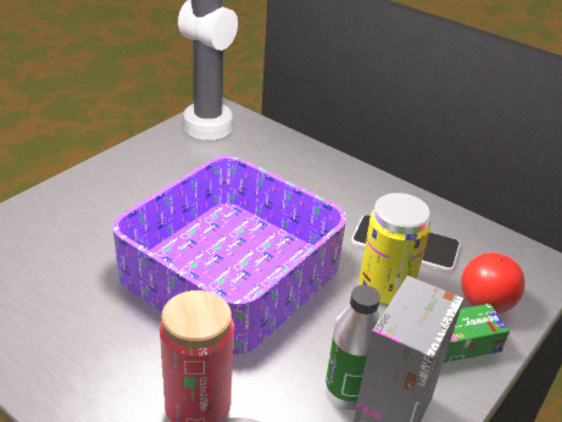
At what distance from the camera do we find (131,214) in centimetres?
91.2

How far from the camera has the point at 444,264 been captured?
3.245 feet

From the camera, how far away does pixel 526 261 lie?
1018mm

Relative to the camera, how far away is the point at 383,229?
0.86 m

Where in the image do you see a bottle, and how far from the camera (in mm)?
(351,346), 726 mm

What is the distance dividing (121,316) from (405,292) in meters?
0.38

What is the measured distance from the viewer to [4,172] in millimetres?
2325

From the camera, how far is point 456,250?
101.5cm

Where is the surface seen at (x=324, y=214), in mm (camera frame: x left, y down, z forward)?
(-61, 4, 965)

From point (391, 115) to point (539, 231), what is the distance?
0.34 metres

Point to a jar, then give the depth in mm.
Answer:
[394, 243], 859 mm

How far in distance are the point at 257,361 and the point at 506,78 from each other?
639 mm

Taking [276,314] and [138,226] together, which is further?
[138,226]

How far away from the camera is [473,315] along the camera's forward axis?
868mm

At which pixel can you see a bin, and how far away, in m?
(232, 244), 1.001 m

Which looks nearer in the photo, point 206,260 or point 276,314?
point 276,314

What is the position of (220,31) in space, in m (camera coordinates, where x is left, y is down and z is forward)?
(0.098, -0.287, 1.111)

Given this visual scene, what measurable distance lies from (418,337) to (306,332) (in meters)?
0.24

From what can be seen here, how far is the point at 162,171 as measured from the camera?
3.744ft
